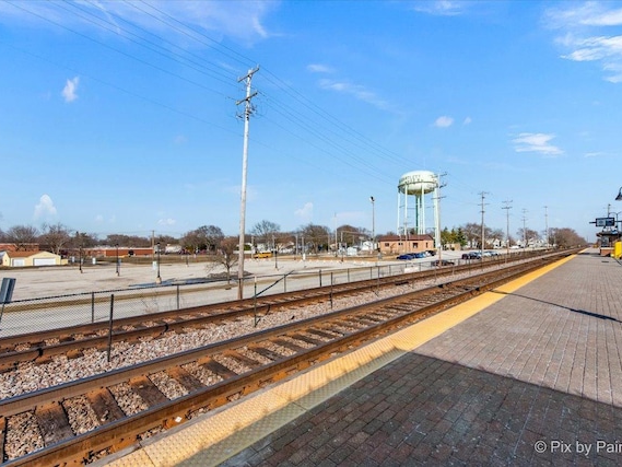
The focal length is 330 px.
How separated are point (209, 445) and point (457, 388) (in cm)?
355

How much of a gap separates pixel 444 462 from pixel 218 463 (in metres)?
2.25

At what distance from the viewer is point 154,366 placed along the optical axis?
18.7ft

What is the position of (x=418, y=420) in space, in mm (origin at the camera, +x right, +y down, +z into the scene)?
(1315, 2304, 4087)

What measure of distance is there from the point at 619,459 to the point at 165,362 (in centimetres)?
617

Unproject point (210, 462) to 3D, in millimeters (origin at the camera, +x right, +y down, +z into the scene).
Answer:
(-1000, 2278, 3311)

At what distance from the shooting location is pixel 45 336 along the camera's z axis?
8716 mm

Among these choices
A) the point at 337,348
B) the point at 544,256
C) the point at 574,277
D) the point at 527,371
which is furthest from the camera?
the point at 544,256

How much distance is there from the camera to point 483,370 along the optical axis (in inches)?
223

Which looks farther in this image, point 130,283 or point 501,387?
point 130,283

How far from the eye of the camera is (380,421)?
160 inches

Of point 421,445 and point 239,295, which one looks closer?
point 421,445

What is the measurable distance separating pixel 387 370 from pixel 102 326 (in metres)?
8.45

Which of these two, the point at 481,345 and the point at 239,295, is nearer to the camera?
the point at 481,345

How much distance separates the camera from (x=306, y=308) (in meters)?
12.8

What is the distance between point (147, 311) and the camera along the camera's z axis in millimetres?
13824

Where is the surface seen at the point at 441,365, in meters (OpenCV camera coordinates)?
(2.32, 2.37, 5.94)

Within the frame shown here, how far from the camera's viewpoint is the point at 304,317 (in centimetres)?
1120

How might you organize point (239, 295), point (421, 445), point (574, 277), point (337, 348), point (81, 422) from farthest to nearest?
point (574, 277)
point (239, 295)
point (337, 348)
point (81, 422)
point (421, 445)

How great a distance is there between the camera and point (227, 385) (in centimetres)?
482

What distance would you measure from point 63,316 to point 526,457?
17.1m

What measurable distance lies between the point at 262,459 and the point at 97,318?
13.0m

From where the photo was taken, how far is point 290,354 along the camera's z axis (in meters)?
6.51
